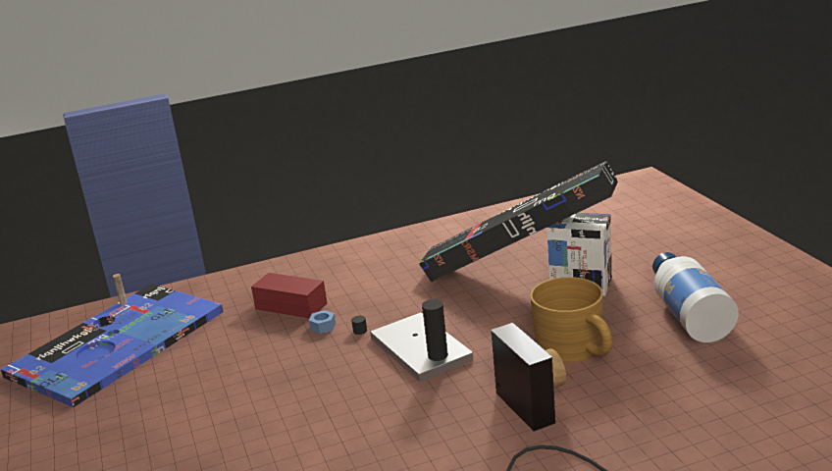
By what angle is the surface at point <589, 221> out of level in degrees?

0

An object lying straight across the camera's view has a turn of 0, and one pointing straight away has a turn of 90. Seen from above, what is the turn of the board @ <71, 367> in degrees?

55

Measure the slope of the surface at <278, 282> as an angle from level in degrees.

0

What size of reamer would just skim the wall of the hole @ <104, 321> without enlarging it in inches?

1.0

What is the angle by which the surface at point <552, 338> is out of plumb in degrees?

3

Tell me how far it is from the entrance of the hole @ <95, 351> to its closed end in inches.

0.2

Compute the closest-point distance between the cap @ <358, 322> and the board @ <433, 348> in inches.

0.6

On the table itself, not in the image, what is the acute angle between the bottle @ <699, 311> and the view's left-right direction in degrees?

82

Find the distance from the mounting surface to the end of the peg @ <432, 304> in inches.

2.4

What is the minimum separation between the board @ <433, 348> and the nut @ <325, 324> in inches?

2.0

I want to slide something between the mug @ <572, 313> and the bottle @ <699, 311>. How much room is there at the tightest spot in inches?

2.9

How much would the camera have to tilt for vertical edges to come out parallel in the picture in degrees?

25

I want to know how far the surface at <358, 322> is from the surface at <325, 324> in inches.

1.6

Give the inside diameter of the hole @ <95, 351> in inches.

1.7

